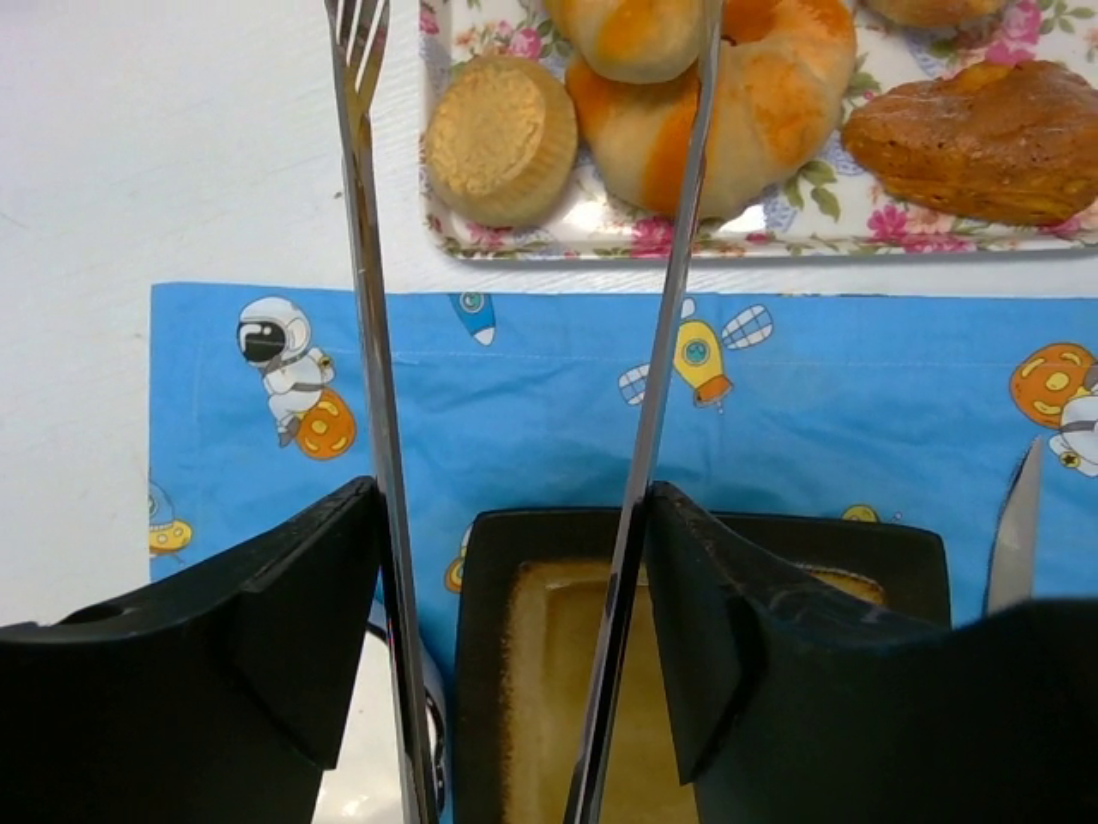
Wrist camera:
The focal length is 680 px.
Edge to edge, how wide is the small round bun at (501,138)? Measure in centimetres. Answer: 6.0
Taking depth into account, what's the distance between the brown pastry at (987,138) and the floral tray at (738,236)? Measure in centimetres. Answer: 9.6
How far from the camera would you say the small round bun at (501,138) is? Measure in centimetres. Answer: 26.1
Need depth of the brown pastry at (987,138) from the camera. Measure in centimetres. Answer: 25.3
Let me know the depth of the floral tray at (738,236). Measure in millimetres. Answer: 287
